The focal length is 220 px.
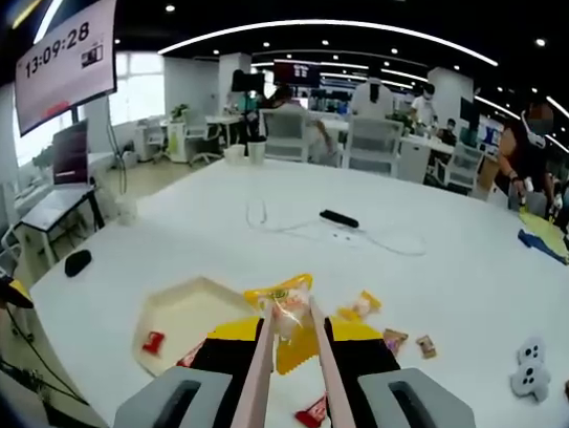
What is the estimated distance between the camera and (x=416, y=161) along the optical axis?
2.308 m

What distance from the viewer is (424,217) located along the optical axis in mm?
644

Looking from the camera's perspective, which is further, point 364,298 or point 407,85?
point 407,85

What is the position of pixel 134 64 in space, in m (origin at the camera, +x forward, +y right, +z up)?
(3.140, -3.306, 3.223)

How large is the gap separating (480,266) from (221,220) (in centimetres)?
74.3

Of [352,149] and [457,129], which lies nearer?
[352,149]

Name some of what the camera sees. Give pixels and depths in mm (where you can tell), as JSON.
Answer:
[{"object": "tray", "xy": [181, 317], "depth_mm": 320}, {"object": "small clear-wrapped candy", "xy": [291, 320]}, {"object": "yellow packet", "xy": [293, 296], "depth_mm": 132}]

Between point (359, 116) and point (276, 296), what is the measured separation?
1.771 meters

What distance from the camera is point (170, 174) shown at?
3.201 m

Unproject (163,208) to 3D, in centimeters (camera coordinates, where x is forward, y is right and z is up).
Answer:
(66.3, -40.3, 2.0)

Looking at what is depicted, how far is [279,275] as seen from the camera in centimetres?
43.0

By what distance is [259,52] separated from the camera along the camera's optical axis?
16.278 ft

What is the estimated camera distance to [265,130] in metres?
2.030

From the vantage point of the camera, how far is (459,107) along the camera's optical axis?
345.6 cm

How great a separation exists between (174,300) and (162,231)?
0.269 metres

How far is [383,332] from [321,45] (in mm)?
6026

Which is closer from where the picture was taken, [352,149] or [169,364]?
[169,364]

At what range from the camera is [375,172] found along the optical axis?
1757 mm
